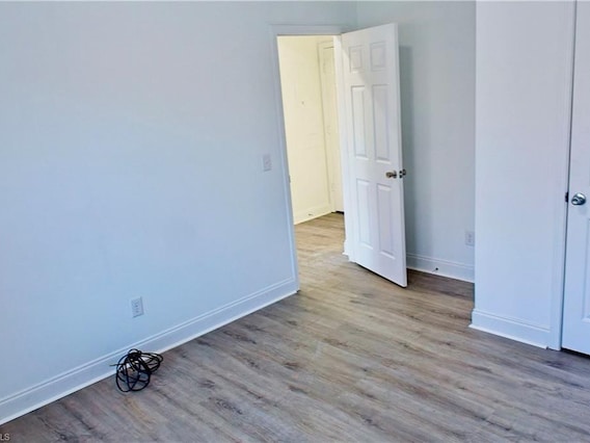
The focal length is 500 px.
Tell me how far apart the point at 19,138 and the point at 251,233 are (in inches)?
64.8

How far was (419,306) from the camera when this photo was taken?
3602 millimetres

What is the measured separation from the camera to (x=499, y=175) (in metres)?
2.91

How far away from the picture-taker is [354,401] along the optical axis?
2.58 m

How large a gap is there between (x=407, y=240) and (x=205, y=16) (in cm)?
244

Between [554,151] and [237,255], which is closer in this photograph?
[554,151]

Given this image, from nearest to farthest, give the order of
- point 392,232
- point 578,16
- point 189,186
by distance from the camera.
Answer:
point 578,16
point 189,186
point 392,232

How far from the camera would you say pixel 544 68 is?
261cm

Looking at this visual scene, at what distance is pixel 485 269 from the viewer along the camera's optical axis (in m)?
3.11

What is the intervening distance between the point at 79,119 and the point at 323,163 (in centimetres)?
400

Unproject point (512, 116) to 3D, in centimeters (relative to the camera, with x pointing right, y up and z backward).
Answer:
(121, 58, -279)

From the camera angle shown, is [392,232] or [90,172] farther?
[392,232]

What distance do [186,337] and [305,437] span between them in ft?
4.40

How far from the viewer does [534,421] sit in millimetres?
2313

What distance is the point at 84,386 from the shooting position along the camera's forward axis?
2.97 meters

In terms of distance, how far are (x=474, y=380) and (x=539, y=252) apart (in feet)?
2.68

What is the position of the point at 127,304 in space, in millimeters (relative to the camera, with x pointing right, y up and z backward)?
(-1038, -511, -3114)

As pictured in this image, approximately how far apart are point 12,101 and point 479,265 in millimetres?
2790

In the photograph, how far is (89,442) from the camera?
2.48 meters

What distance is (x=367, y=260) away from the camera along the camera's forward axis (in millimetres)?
4316

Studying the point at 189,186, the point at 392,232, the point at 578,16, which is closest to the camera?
the point at 578,16

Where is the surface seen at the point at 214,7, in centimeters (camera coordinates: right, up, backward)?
(-52, 138, -325)

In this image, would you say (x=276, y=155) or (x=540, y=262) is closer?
(x=540, y=262)
